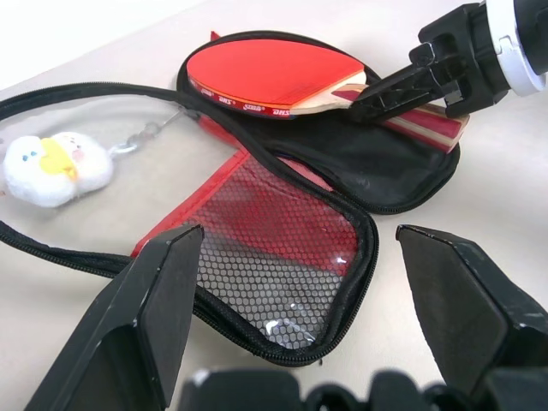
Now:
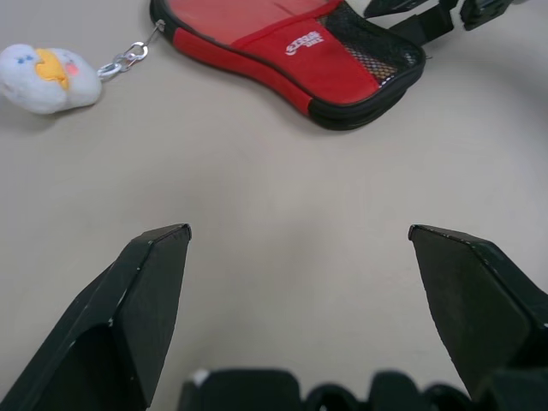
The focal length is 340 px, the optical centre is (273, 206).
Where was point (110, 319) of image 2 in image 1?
on the gripper
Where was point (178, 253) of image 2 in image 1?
on the gripper
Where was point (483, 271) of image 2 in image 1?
on the gripper
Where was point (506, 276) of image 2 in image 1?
on the gripper
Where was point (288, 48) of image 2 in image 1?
hidden
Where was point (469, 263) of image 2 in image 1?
on the gripper
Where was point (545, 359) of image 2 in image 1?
on the gripper
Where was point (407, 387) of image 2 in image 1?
on the gripper
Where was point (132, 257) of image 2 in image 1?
on the gripper
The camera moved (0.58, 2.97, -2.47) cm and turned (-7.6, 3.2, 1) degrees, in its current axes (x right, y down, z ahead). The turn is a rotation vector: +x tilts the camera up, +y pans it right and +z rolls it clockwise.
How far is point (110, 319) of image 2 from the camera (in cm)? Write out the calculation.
In image 1: it moves with the camera, so can't triangulate
Estimated depth ≈ 5.8 cm
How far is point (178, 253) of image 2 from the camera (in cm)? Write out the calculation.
In image 1: it moves with the camera, so can't triangulate
Estimated depth ≈ 9.2 cm
